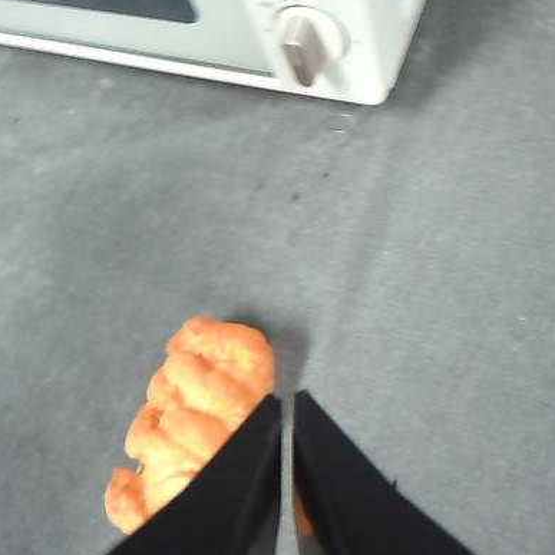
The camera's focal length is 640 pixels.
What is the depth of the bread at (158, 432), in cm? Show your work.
Physical size ≈ 10.1 cm
Edge pixels: (104, 492), (255, 327)
Size in the image = √((255 − 104)² + (492 − 327)²) = 224 px
Distance from the camera = focal length × physical size / size in the image = 640 × 10.1 / 224 = 28.9 cm
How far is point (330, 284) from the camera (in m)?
0.345
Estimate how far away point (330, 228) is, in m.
0.359
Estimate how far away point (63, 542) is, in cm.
32.3
